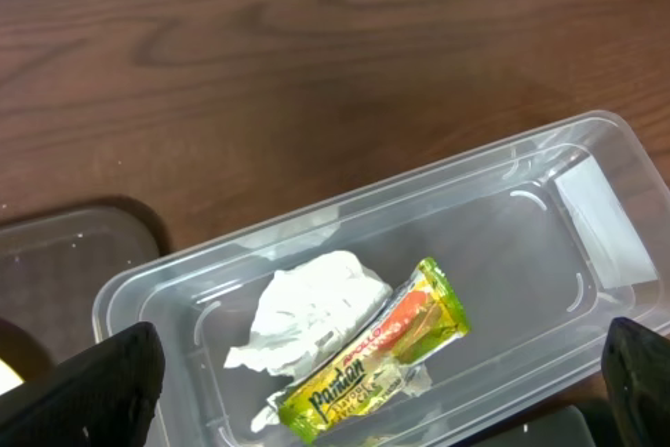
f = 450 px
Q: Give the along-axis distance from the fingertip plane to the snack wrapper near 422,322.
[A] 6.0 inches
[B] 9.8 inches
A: A
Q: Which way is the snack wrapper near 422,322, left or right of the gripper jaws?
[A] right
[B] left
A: A
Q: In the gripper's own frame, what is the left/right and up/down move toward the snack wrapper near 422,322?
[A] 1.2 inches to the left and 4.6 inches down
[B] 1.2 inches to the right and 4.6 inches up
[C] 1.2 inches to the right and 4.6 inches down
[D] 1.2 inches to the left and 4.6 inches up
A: C
